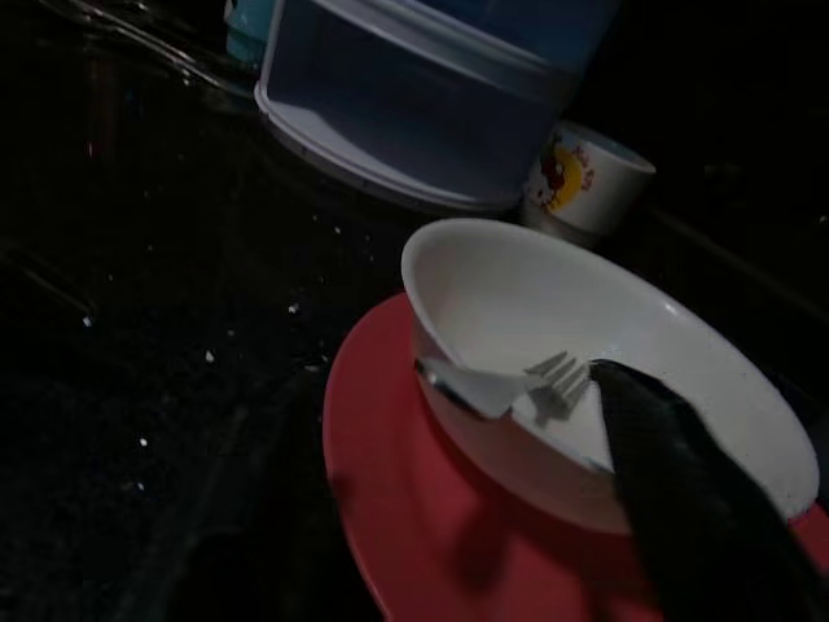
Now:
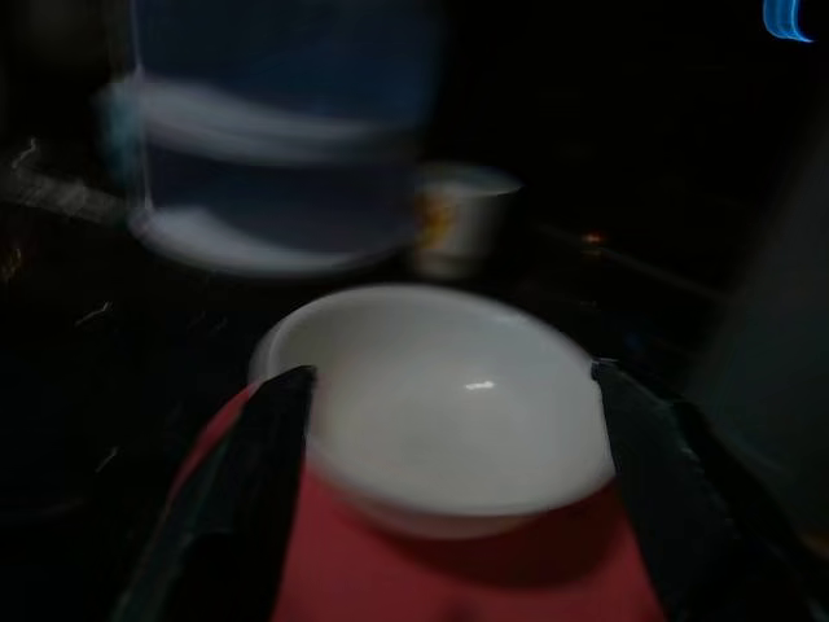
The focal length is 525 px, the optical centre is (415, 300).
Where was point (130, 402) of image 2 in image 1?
[252, 276]
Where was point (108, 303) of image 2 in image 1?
[224, 172]
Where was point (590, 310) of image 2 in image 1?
hidden
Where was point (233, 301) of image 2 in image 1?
[349, 207]
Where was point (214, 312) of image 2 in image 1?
[331, 213]
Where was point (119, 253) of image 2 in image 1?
[234, 127]
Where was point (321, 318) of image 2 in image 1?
[482, 238]
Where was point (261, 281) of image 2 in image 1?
[375, 196]
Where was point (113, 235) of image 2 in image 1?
[227, 108]
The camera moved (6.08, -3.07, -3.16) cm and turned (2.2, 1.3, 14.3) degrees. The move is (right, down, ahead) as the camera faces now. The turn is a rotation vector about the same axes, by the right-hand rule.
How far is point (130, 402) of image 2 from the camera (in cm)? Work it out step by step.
Same point in image 1: (252, 276)
Lens distortion: small
Without the rotation = (252, 276) rotated by (-2.2, -1.3, -14.3) degrees = (241, 339)
Disparity in x = 241 - 130 = 111 px
Pixels from centre = 241 - 415 = -174 px
Depth = (focal length * move right - pixels from centre * move ahead) / disparity = (525 * 6.08 - (-174) * (-3.16)) / 111 = (3192 - 549.84) / 111 = 2642.16 / 111 = 23.8 cm
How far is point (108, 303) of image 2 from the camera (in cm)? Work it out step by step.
Same point in image 1: (224, 172)
Lens distortion: small
Without the rotation = (224, 172) rotated by (-2.2, -1.3, -14.3) degrees = (188, 244)
Disparity in x = 188 - 108 = 80 px
Pixels from centre = 188 - 415 = -227 px
Depth = (focal length * move right - pixels from centre * move ahead) / disparity = (525 * 6.08 - (-227) * (-3.16)) / 80 = (3192 - 717.32) / 80 = 2474.68 / 80 = 30.9 cm
